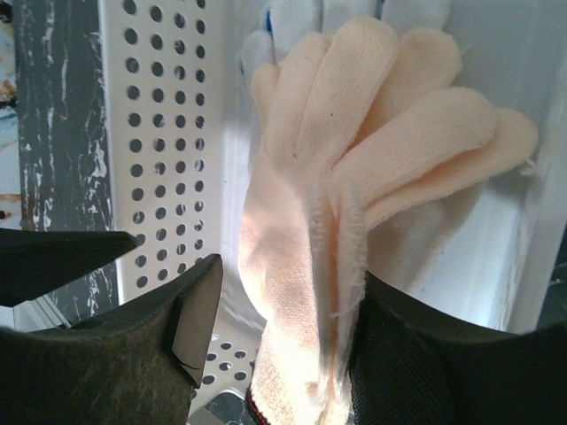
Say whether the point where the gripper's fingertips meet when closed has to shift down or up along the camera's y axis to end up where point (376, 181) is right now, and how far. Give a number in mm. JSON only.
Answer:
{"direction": "up", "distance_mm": 32}

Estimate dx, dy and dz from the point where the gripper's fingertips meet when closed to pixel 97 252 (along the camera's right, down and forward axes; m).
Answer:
(-0.088, -0.002, 0.018)

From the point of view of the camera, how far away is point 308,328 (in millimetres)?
147

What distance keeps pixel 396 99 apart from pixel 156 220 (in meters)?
0.163

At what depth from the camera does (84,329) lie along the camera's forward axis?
0.068 m

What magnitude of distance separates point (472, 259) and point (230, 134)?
17.4cm

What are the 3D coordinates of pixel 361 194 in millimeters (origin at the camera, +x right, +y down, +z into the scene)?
(29, -8, 128)

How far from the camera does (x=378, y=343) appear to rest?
86 millimetres

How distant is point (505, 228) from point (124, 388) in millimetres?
165

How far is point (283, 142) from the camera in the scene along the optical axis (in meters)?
0.164

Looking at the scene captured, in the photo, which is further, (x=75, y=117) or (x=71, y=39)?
(x=75, y=117)

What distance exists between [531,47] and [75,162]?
0.447m

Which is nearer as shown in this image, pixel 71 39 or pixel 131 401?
pixel 131 401

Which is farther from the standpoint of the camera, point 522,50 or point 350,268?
point 522,50

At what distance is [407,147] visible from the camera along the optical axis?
0.415ft

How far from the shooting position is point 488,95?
153 millimetres

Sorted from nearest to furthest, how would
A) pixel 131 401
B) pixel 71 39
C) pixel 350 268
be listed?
pixel 131 401
pixel 350 268
pixel 71 39

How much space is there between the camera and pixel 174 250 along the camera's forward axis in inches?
9.56

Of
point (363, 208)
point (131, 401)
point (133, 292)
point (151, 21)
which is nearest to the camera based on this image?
point (131, 401)

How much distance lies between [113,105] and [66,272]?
0.092 meters

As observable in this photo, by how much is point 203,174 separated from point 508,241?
0.623 feet

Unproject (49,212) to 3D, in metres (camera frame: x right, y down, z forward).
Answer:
(-0.338, -0.005, 0.495)

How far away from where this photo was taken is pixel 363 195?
0.128m

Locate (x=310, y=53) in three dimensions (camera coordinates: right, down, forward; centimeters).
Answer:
(1.2, -7.5, 15.8)

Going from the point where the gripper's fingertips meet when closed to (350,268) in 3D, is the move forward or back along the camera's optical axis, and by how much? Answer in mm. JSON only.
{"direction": "back", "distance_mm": 42}

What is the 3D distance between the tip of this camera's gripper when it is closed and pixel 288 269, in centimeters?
1.2

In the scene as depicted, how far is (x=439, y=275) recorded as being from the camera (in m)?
0.180
